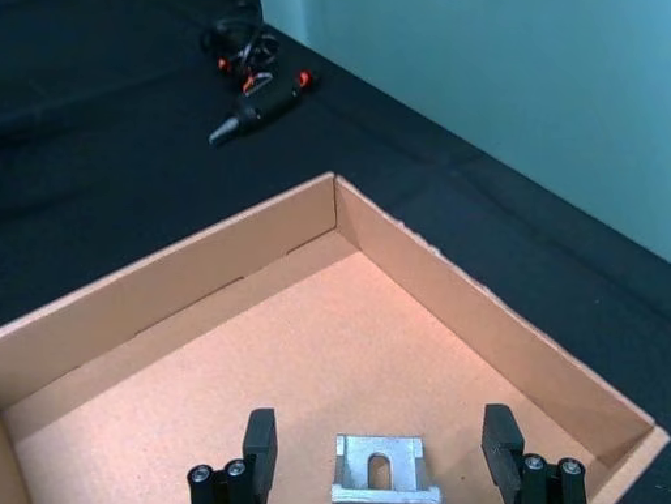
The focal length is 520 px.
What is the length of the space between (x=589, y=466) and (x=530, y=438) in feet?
0.082

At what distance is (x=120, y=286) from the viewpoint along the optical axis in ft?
0.792

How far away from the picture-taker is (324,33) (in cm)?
96.0

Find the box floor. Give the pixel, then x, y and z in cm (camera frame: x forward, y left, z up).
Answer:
(223, 414), at (23.2, 5.0, -7.3)

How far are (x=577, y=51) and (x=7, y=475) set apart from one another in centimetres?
61.5

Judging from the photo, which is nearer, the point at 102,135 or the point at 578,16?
the point at 102,135

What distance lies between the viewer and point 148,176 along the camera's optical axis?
360mm

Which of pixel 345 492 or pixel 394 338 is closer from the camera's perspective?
pixel 345 492

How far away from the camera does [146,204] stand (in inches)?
13.37

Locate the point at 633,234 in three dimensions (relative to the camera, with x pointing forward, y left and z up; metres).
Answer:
(0.603, -0.355, 0.021)

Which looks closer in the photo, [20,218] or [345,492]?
[345,492]

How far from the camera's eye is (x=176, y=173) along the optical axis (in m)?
0.362

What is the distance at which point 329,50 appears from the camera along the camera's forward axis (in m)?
0.967

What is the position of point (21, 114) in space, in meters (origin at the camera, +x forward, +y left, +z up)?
(0.422, 0.259, 0.114)

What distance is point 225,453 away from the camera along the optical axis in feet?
0.719

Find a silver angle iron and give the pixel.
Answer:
[381,485]

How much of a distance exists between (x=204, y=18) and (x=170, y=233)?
339mm

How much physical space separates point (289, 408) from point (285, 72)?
0.923 ft

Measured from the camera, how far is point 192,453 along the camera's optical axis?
0.219 metres
